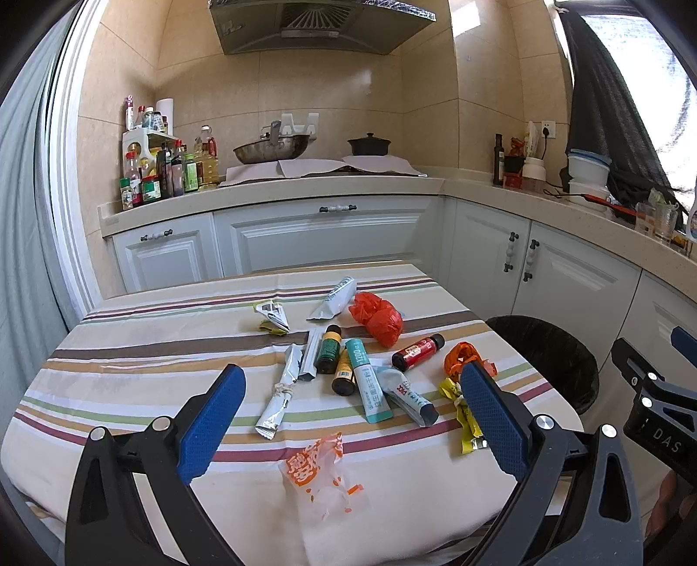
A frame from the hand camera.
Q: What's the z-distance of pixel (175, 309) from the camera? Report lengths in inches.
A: Pixel (175, 309) sits about 16.1 in away.
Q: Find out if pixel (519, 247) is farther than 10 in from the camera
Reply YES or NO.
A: YES.
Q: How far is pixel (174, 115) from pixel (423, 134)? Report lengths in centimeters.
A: About 127.5 cm.
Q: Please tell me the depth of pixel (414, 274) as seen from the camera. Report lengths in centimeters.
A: Close to 52.8 cm.
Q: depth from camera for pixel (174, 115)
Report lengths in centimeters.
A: Estimated at 89.6 cm.
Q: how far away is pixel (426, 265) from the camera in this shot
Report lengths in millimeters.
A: Its depth is about 1025 mm.
